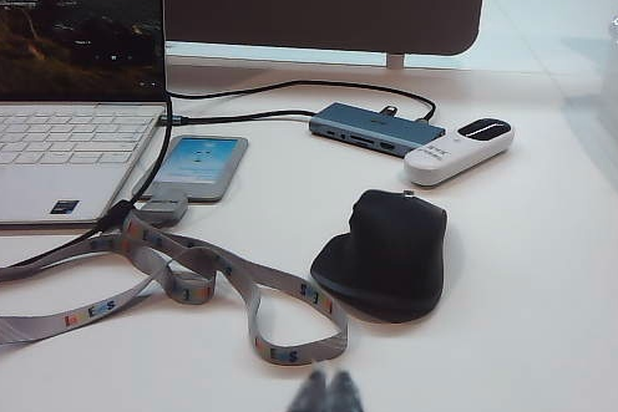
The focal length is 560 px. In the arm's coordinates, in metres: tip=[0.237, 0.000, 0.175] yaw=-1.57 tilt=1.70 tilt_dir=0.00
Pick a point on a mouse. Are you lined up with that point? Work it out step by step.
Mouse: at (384, 253)
Where the gripper would land, going straight down: below the image
Gap right in the image: about 0.008 m
Gap up in the image: about 0.209 m
Image right, in the arm's axes = (cos(yaw), sin(yaw)) = (cos(-1.57), sin(-1.57)) = (0.001, -1.000)
Image up, in the arm's axes = (-sin(yaw), cos(yaw)) = (1.000, 0.001)
Move = gap right * image right + gap up * image up = 0.008 * (0.001, -1.000) + 0.209 * (1.000, 0.001) = (0.209, -0.008) m
New position = tip + move = (0.237, 0.000) + (0.209, -0.008) = (0.446, -0.008) m
Length of the move = sqrt(0.209^2 + (-0.008)^2) = 0.209 m
Lined up (within 0.02 m)? 0.209 >= 0.02, so no
